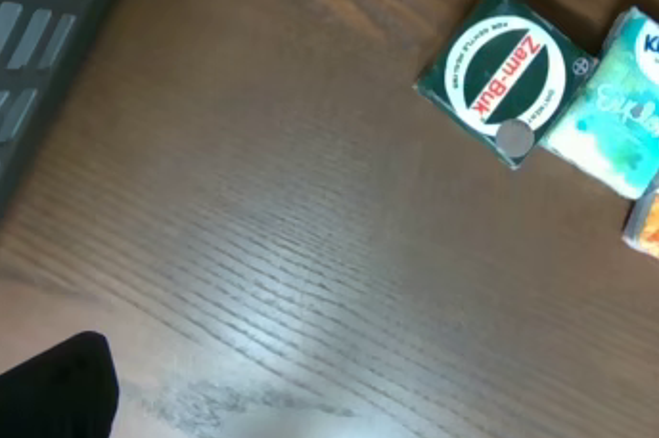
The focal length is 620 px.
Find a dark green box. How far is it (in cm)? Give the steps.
Location: (510, 69)
Endpoints: (464, 126), (548, 24)
Apparent size = √((548 - 464)² + (126 - 24)²) = 132 px
Real size ≈ 6.0 cm
Depth = focal length · real size / apparent size = 620 · 6.0 / 132 = 28.2 cm
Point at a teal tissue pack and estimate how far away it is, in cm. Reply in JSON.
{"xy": [617, 132], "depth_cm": 28.0}
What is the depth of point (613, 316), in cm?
31.6
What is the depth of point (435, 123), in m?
0.312
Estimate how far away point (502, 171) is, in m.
0.313
